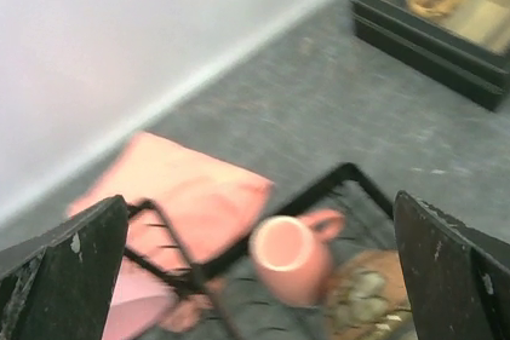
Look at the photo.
Question: Does the brown bowl at pixel (x=367, y=300) lie closer than 20 centimetres to the tips of the claw?
A) No
B) Yes
Answer: A)

